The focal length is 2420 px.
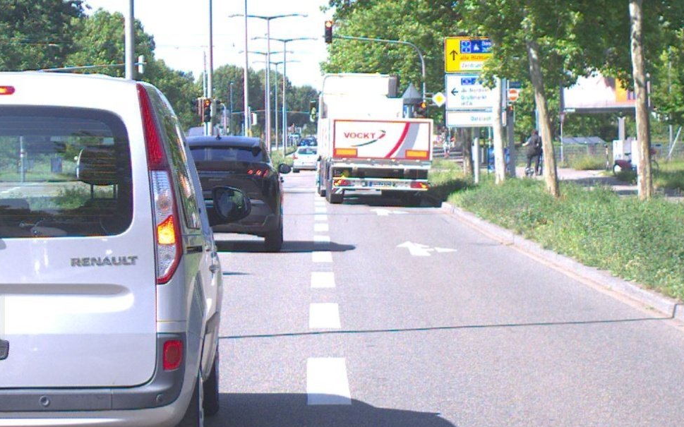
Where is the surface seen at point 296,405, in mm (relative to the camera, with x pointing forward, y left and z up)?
(13850, 265, -1091)

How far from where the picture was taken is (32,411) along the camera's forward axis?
9.30 meters

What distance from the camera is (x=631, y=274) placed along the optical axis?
84.6 feet

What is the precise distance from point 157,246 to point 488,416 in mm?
4355

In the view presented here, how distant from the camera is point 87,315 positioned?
9.38 meters

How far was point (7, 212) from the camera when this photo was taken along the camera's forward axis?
32.1ft

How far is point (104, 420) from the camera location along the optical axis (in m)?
9.32

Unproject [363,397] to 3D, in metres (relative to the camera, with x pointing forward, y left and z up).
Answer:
(14.33, -0.13, -1.08)

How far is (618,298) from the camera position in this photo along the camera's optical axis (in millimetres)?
23704

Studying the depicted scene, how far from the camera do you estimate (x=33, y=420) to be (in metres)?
9.29

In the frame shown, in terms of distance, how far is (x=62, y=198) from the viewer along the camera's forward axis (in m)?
9.31

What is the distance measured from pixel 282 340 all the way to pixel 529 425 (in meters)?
5.74

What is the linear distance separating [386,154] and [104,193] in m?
51.2

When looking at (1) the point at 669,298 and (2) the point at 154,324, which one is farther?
(1) the point at 669,298

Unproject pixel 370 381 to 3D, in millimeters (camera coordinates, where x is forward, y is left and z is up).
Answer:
(15235, -181, -1048)

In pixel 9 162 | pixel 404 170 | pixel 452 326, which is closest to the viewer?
pixel 9 162

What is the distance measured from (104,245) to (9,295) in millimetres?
416

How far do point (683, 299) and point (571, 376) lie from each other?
6.31 m

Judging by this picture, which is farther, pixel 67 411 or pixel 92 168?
pixel 92 168

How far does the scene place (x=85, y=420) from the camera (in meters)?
9.28

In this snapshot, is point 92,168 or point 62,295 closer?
point 62,295

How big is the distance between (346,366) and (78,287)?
6.67m

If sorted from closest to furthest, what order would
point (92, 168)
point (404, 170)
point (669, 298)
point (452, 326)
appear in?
1. point (92, 168)
2. point (452, 326)
3. point (669, 298)
4. point (404, 170)
